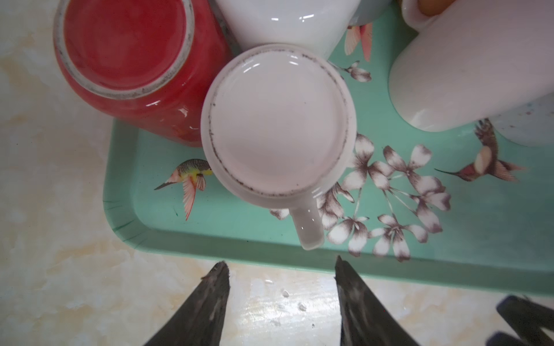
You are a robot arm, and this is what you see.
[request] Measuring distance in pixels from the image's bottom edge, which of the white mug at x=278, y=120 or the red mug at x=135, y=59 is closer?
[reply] the white mug
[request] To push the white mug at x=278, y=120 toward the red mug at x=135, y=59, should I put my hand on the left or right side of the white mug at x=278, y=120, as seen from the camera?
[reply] right
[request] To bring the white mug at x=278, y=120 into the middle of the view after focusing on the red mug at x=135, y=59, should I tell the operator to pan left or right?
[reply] right
